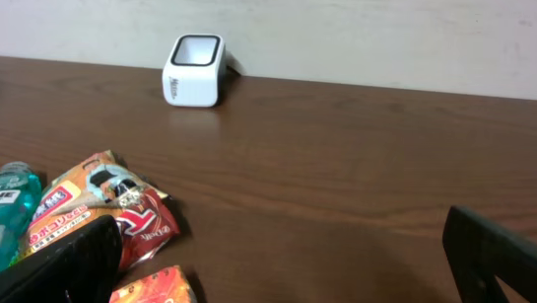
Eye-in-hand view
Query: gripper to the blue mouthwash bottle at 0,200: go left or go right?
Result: Left
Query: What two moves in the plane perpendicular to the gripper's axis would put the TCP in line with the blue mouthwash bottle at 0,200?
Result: Left 8.8 inches, then down 3.6 inches
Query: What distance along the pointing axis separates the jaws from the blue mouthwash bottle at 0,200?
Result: 5.3 inches
